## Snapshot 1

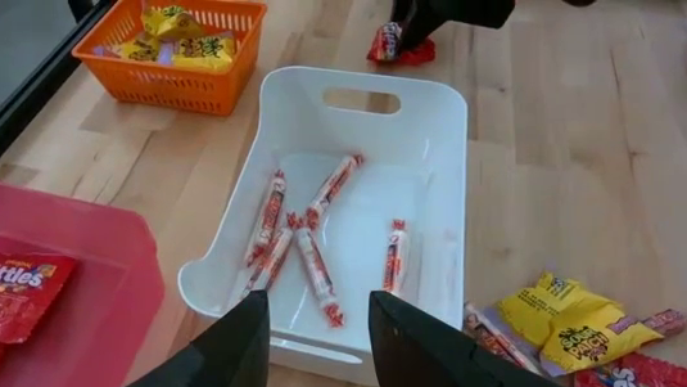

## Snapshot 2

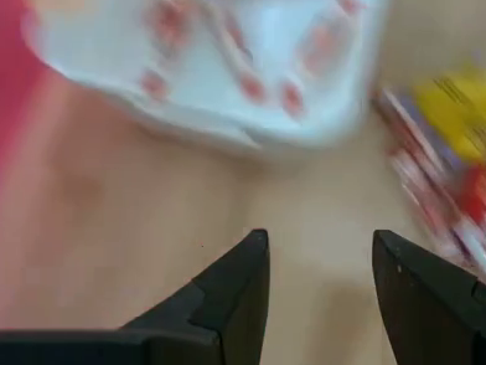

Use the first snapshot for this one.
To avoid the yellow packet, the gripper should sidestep left.
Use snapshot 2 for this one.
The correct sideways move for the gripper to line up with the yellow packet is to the right.
